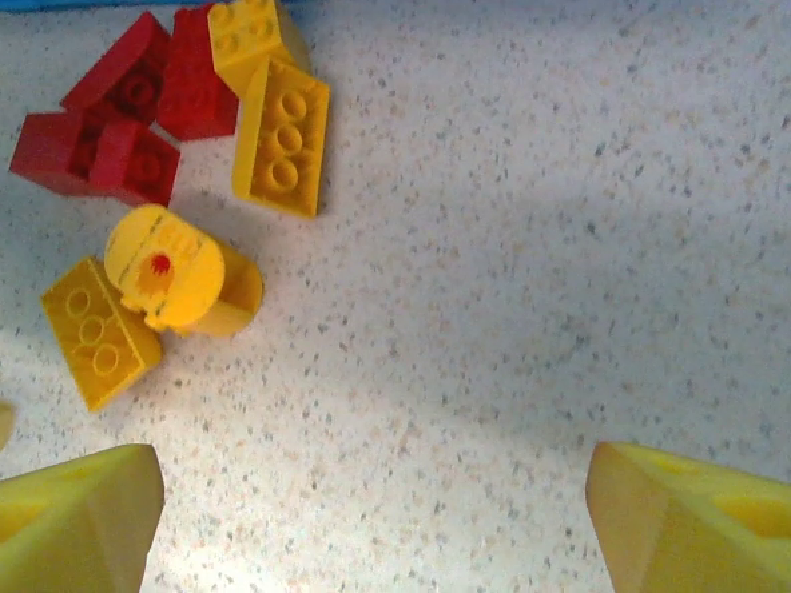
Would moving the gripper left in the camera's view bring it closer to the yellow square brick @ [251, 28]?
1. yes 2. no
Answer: 1. yes
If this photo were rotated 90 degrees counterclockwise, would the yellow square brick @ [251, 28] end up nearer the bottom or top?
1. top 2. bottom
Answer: 2. bottom
